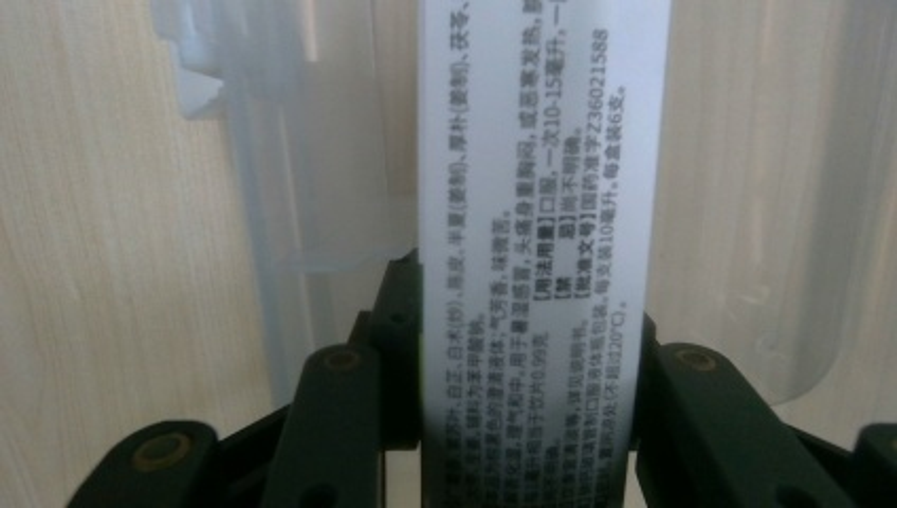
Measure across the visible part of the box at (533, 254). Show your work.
True size ≈ 3.1 cm
Endpoints: (419, 254), (646, 254)
Size in the image = 646 − 419 = 227 px
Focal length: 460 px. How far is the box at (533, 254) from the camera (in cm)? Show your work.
Depth = focal length × true size / size in the image = 460 × 3.1 / 227 = 6.3 cm
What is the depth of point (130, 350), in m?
0.191
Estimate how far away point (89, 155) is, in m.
0.169
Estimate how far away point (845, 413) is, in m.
0.202
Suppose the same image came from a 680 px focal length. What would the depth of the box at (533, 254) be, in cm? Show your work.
Depth = focal length × true size / size in the image = 680 × 3.1 / 227 = 9.3 cm
